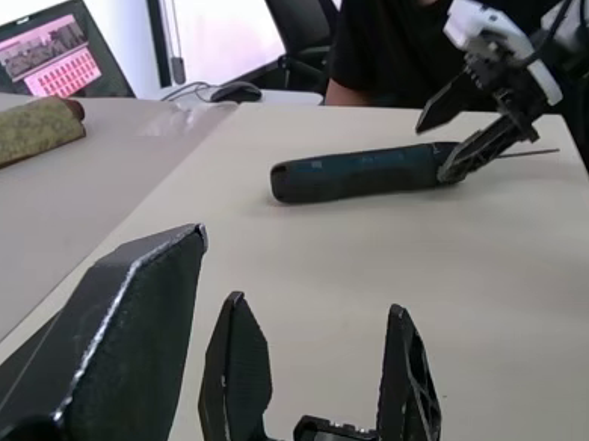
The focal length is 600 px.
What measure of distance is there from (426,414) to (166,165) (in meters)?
0.482

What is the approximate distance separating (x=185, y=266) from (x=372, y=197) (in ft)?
1.405

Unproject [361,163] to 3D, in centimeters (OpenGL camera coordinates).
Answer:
(5.9, 4.9, -51.3)

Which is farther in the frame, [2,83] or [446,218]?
[2,83]

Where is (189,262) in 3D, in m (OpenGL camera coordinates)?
(-0.016, -0.006, -0.095)

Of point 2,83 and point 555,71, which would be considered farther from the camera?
point 2,83

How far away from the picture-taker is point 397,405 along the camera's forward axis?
0.524 ft

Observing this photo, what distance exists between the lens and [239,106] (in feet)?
2.503

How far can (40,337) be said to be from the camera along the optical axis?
6.9 cm

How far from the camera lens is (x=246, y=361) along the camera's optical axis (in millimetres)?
190

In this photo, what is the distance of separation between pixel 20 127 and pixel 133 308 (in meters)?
0.626

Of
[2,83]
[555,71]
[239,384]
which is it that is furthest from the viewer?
[2,83]

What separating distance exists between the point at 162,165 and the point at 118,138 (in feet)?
0.329

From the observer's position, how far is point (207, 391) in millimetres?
183

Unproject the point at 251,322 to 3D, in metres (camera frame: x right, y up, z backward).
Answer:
(-0.013, -0.032, -0.192)

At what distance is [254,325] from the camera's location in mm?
194

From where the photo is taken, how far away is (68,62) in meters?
1.050

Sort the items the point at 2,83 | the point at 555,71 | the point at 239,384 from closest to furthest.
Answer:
the point at 239,384 → the point at 555,71 → the point at 2,83

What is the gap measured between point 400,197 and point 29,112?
403 mm

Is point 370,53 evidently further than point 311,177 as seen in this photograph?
Yes

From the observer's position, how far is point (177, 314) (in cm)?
8.8

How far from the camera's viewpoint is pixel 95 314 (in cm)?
7.0

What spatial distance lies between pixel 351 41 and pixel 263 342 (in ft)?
2.669
